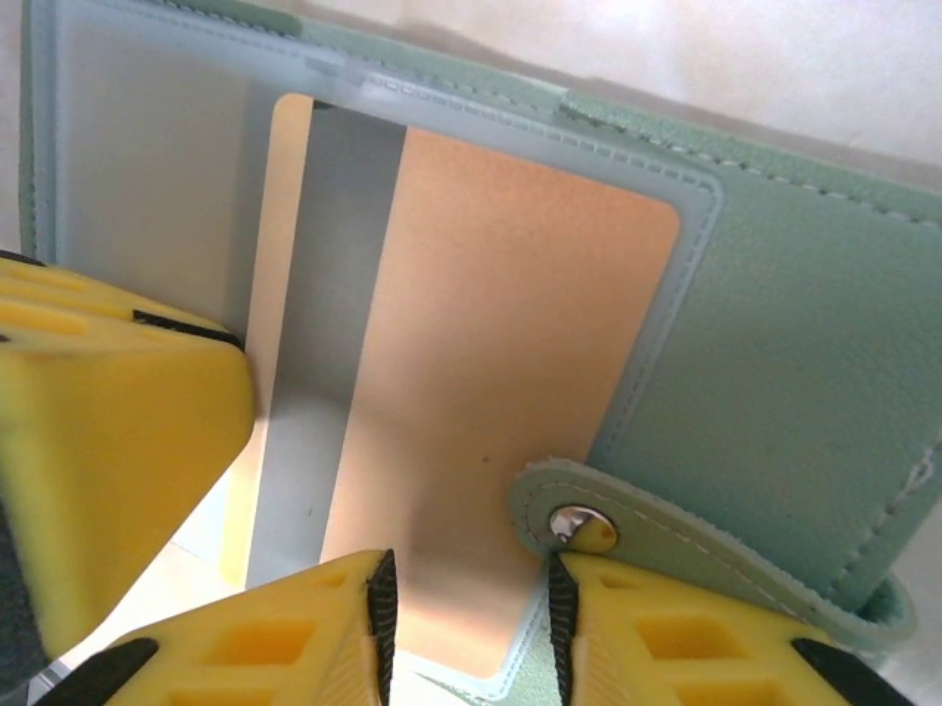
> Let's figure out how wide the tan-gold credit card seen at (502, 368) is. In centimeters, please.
3.8
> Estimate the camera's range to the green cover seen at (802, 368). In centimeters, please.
6.9
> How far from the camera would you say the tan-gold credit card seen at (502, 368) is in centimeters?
8.3
